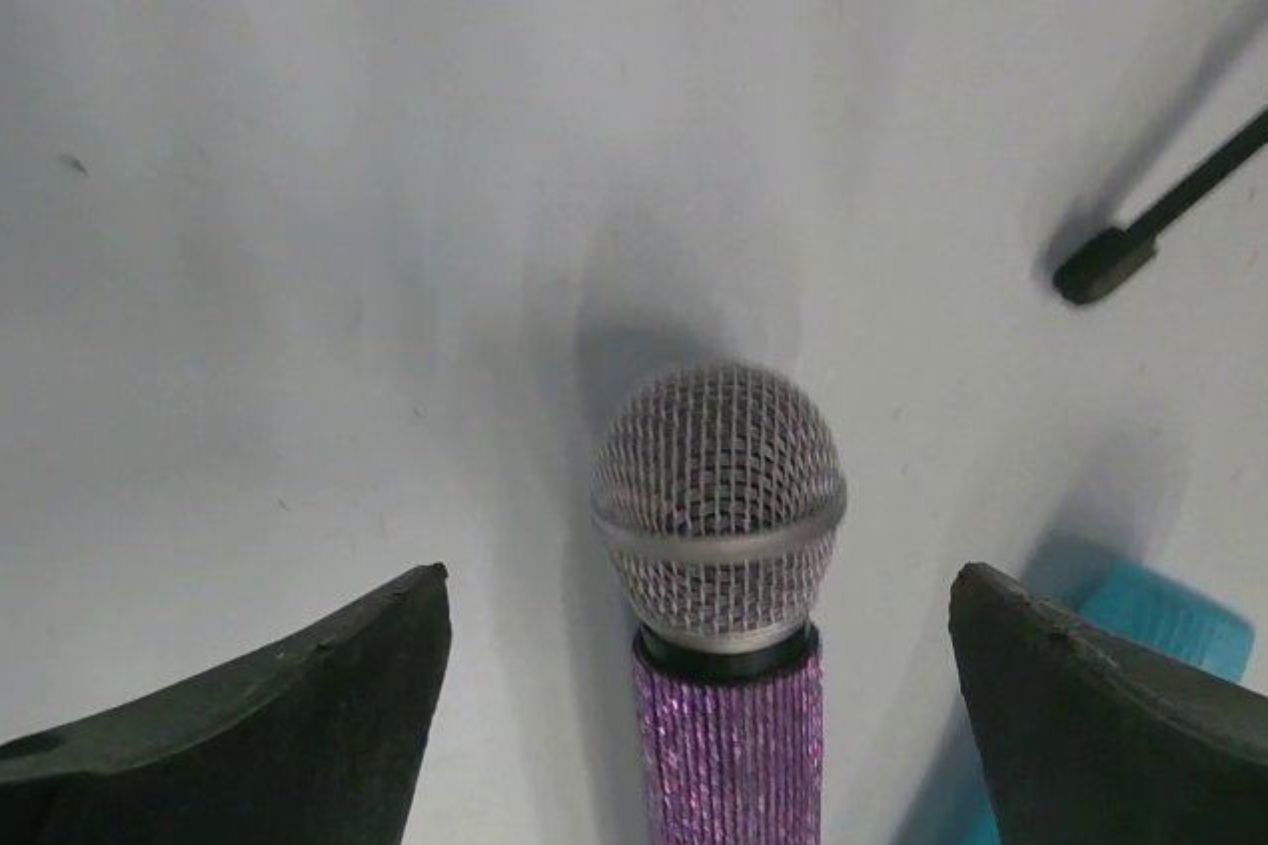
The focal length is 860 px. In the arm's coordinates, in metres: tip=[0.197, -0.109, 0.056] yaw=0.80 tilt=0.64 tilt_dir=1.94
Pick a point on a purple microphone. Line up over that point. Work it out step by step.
Purple microphone: pixel (721, 494)
Where the gripper would land: (689, 578)
Offset right in the image ≈ 0.007 m
Offset up in the image ≈ 0.015 m
Image right, in the arm's axes = (cos(yaw), sin(yaw)) = (cos(0.80), sin(0.80)) = (0.697, 0.717)
Image up, in the arm's axes = (-sin(yaw), cos(yaw)) = (-0.717, 0.697)
Move = offset right × image right + offset up × image up = 0.007 × (0.697, 0.717) + 0.015 × (-0.717, 0.697) = (-0.006, 0.015) m
New position = tip + move = (0.197, -0.109) + (-0.006, 0.015) = (0.191, -0.094) m
Length of the move = √((-0.006)² + 0.015²) = 0.016 m
Already lined up (within 0.02 m)? 0.016 < 0.02, so yes
